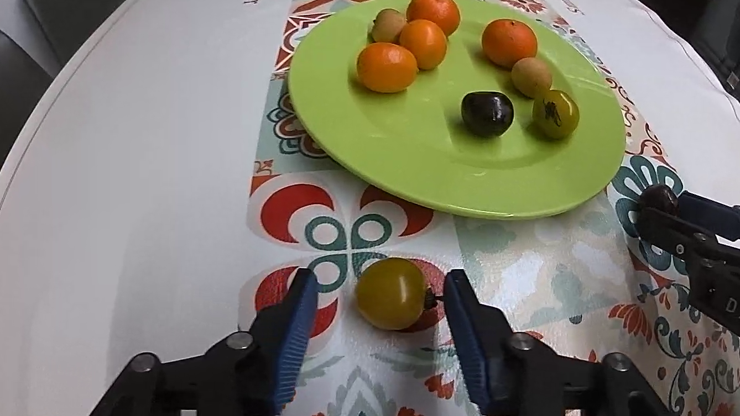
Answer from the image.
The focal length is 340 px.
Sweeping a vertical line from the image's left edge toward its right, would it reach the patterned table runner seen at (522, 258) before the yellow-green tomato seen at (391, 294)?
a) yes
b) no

b) no

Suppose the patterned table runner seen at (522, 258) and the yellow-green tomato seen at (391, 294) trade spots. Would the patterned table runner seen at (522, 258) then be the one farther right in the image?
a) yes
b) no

b) no

